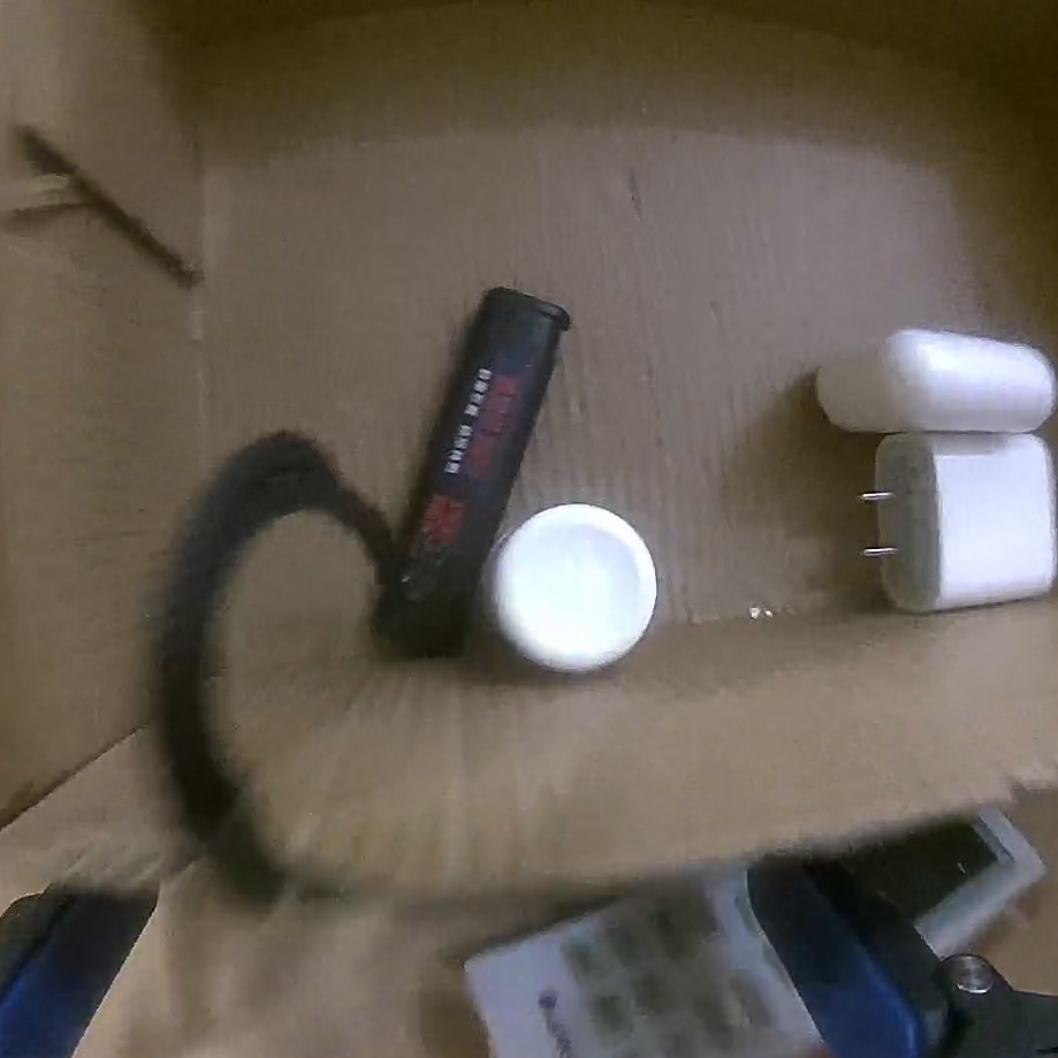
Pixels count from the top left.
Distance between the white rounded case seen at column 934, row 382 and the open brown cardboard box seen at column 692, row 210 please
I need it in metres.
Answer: ~0.07 m
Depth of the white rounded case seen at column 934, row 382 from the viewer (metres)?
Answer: Estimated at 0.10 m.
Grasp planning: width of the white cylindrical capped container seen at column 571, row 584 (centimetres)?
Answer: The white cylindrical capped container seen at column 571, row 584: about 2 cm.
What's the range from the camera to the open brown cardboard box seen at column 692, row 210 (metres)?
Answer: It's 0.13 m away.
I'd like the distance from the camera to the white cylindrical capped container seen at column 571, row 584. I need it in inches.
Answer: The white cylindrical capped container seen at column 571, row 584 sits about 4 in away.
